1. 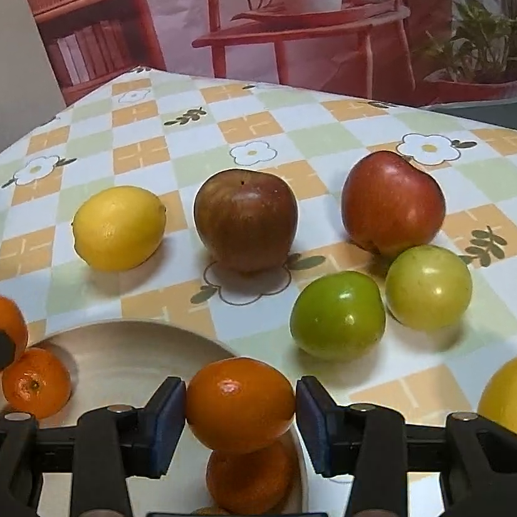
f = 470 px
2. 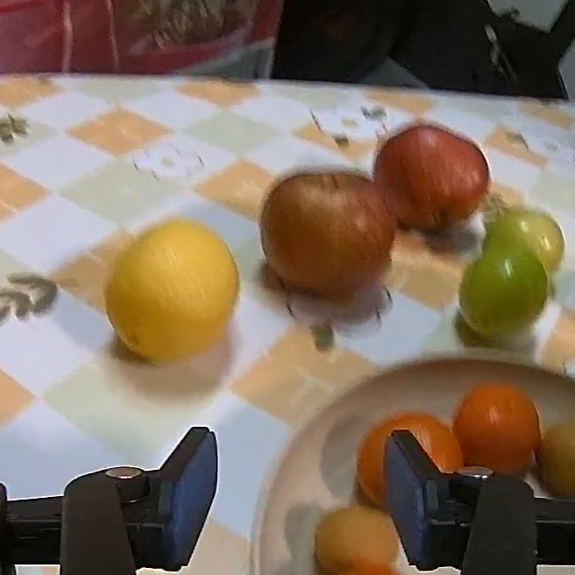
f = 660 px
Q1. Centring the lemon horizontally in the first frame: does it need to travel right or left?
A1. right

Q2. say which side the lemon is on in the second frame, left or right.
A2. left

